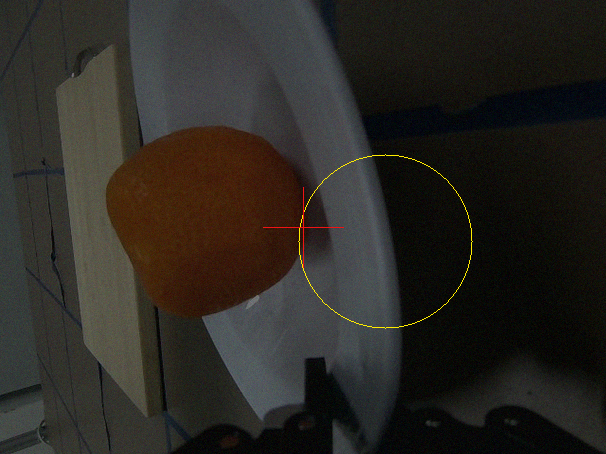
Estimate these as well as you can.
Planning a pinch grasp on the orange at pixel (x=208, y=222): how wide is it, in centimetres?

6.9

